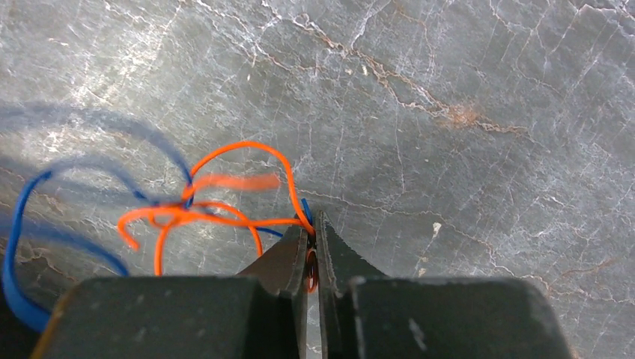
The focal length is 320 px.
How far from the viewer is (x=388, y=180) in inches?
6.14

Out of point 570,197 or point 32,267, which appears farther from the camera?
point 570,197

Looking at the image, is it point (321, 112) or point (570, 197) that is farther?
point (570, 197)

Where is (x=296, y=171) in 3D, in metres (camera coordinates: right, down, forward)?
(-0.009, -0.004, 0.150)

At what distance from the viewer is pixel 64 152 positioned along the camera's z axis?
0.446 feet

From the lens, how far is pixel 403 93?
0.148m

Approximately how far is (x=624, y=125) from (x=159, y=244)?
239 millimetres

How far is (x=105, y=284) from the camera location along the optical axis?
1.33 inches

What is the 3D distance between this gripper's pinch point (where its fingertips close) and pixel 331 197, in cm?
1.4

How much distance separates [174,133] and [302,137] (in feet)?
0.184

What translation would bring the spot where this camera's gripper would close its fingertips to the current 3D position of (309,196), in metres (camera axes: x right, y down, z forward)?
(-0.002, -0.010, 0.003)

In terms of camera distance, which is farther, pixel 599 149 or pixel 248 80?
pixel 599 149

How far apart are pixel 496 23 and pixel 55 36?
0.187 meters

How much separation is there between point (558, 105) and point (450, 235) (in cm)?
8.3

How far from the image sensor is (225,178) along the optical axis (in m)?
0.146

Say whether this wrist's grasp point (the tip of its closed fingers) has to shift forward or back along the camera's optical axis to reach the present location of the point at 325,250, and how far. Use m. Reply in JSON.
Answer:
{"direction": "back", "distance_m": 0.053}

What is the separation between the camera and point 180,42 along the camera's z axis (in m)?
0.133

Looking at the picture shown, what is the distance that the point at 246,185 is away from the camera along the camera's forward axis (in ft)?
0.486

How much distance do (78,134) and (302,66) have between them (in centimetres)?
9.9

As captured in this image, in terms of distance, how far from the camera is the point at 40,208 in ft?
0.457

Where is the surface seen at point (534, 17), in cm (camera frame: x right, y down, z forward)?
(10.1, -7.5, 14.8)

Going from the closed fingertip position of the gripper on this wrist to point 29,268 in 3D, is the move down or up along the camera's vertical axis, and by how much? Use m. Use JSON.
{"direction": "down", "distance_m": 0.022}

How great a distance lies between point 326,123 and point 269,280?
3.52 inches

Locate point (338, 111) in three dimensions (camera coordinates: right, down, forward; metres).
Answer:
(0.010, -0.031, 0.146)

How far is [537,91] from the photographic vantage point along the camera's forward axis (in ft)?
0.511
